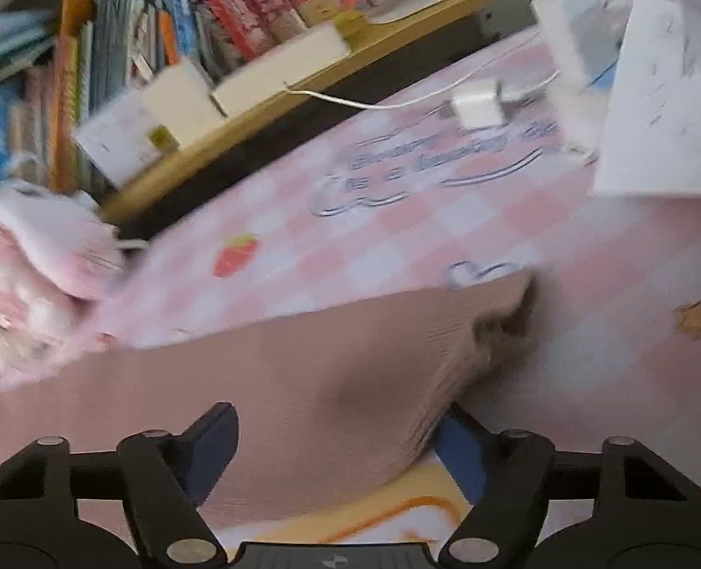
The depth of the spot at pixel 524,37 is 345 mm.
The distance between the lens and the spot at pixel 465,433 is 105 mm.
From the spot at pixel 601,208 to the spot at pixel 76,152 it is 473 mm.
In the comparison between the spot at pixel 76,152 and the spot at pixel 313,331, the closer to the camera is the spot at pixel 313,331.
